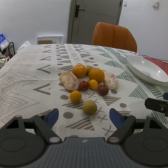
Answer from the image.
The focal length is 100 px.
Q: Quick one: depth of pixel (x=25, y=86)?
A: Its depth is about 22.3 cm.
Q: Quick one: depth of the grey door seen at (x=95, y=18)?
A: Its depth is about 147.4 cm.
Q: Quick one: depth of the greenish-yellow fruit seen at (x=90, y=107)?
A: Its depth is about 18.3 cm.
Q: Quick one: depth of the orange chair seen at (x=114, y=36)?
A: Its depth is about 84.0 cm.
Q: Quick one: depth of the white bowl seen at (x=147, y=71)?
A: Its depth is about 39.3 cm.
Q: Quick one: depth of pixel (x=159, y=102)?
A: Its depth is about 12.5 cm.
